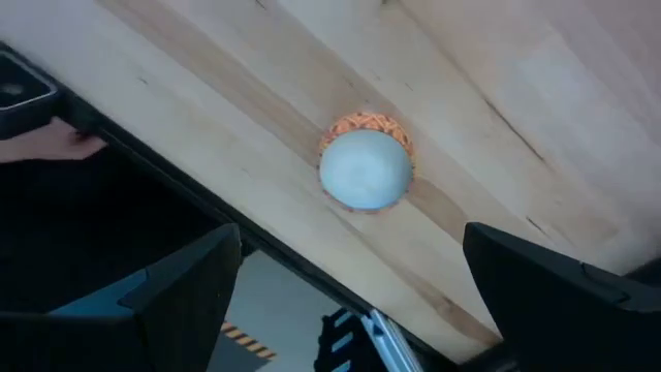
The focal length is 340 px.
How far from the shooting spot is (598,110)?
194 millimetres

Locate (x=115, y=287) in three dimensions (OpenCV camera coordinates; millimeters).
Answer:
(-43, 20, 67)

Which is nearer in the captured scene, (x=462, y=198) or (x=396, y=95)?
(x=396, y=95)

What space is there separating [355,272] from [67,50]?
0.838 feet

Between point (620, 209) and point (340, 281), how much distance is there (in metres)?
0.205

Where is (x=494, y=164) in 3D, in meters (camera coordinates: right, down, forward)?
(0.109, -0.014, 0.220)

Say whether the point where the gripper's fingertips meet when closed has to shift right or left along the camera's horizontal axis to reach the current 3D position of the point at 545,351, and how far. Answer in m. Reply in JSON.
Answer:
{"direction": "right", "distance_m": 0.038}

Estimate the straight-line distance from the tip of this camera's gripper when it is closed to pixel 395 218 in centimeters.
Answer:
14.6

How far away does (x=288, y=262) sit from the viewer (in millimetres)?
281

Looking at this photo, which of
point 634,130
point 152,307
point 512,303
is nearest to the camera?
point 152,307

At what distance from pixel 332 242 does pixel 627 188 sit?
20.1cm

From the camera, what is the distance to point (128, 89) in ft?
0.736

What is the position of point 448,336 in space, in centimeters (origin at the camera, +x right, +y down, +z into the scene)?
(10.7, 13.3, 29.9)

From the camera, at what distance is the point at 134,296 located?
6.3 cm

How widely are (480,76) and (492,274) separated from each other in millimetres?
144

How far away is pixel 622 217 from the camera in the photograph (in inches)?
8.88

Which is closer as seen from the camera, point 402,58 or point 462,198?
point 402,58

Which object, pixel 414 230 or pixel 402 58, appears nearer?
pixel 402 58

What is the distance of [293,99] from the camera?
0.709 ft

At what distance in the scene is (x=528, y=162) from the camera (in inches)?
8.52

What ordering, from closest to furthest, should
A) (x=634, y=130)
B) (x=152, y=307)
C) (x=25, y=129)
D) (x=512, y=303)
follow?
(x=152, y=307), (x=512, y=303), (x=634, y=130), (x=25, y=129)

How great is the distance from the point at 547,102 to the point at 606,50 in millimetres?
36

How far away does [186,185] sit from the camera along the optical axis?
0.844 ft

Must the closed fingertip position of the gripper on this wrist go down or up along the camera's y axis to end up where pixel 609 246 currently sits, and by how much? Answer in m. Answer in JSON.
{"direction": "down", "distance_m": 0.024}

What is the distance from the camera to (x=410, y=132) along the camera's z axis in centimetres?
21.8

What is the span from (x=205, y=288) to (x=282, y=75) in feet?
0.520

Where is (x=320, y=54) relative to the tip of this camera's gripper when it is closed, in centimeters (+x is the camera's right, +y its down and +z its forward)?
(-1.5, -9.8, 9.2)
